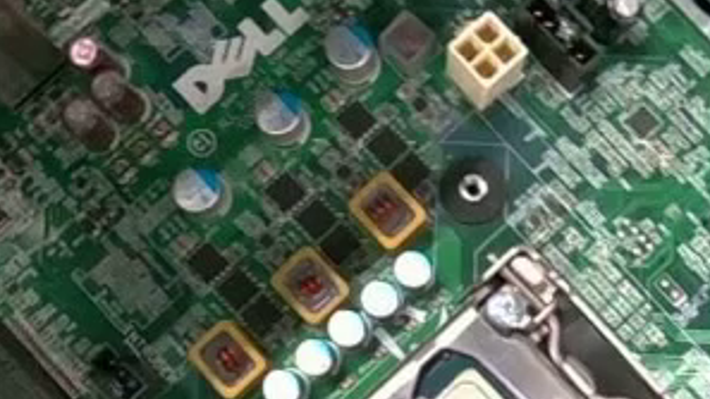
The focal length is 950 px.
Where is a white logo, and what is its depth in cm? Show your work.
Location: (202, 84)
Endpoints: (187, 99), (286, 9)
Apparent span = √((286 - 187)² + (99 - 9)²) = 134 px
True span ≈ 2.4 cm
Distance from the camera = focal length × true span / apparent span = 950 × 2.4 / 134 = 17.0 cm
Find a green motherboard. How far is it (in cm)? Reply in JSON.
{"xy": [694, 221], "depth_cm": 16.8}
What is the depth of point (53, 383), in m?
0.165
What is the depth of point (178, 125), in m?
0.169
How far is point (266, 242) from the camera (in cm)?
16.6
